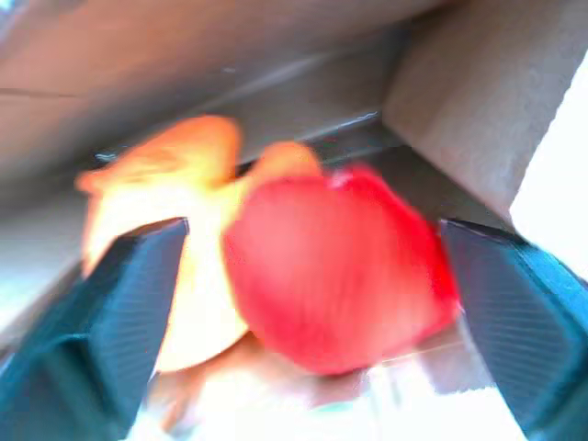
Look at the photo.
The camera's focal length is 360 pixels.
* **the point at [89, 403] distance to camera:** 0.063 m
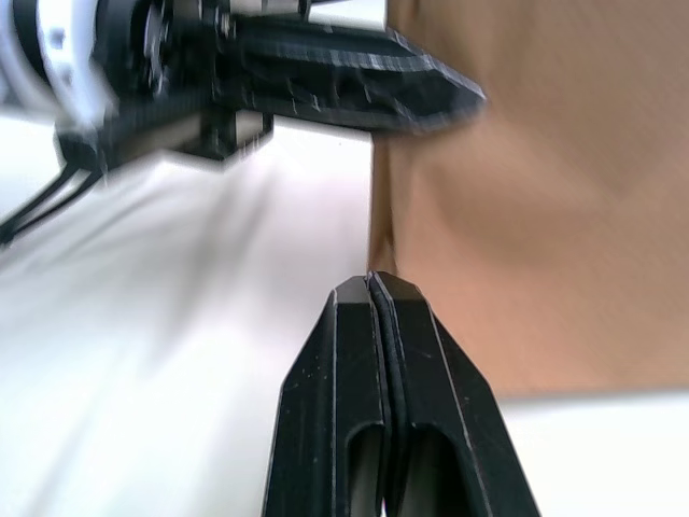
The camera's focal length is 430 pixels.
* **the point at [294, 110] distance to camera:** 0.130 m
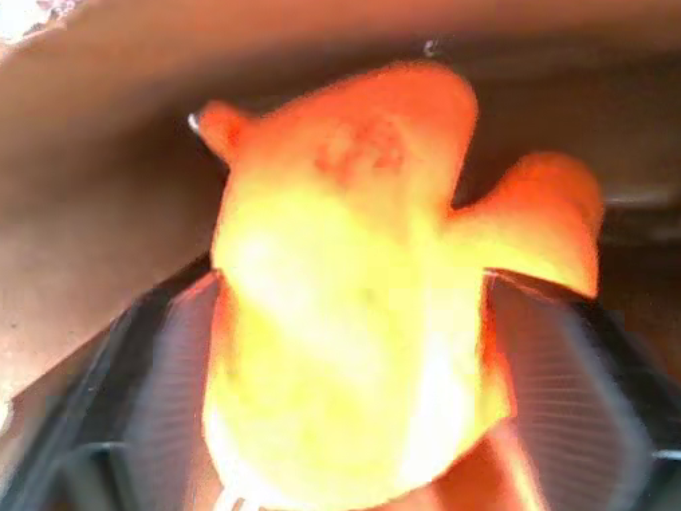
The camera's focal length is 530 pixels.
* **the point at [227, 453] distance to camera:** 0.099 m
